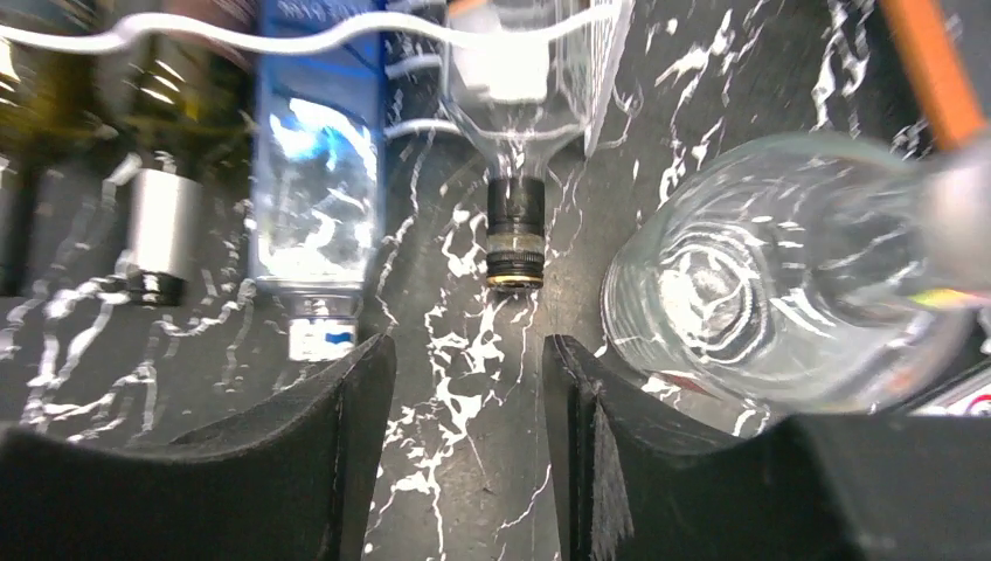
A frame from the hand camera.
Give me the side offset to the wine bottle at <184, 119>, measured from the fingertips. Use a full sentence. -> Laterally, the wine bottle at <184, 119> lies away from the gripper tips by 153 mm to the left.
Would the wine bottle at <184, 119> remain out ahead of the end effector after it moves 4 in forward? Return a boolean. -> True
